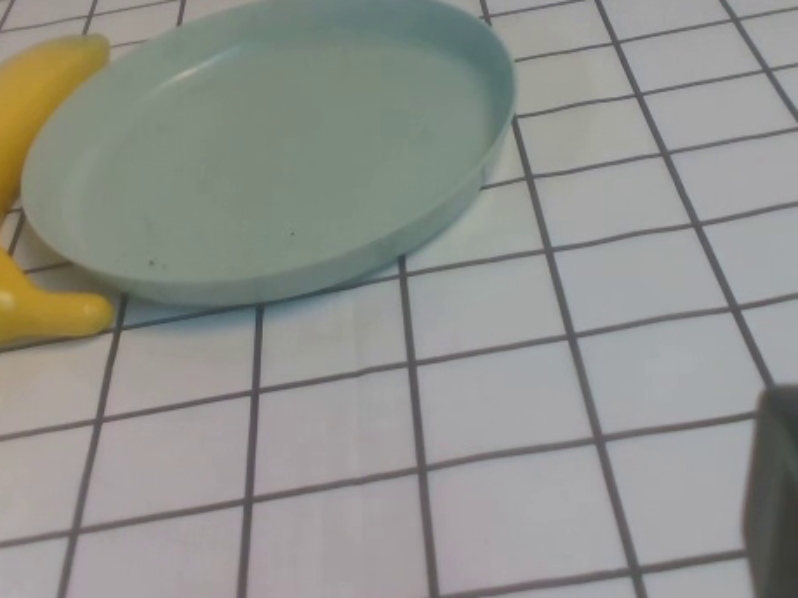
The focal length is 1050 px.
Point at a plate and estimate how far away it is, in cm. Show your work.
Pixel: (280, 145)
Opposite edges: (24, 208), (514, 93)
Apparent size = sqrt((514 - 24)**2 + (208 - 93)**2) = 503 px
Physical size ~ 18.5 cm
Distance from the camera = focal length * physical size / apparent size = 1050 * 18.5 / 503 = 38.6 cm
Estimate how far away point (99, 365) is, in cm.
34.4
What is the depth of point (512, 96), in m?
0.394
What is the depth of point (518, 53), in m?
0.452
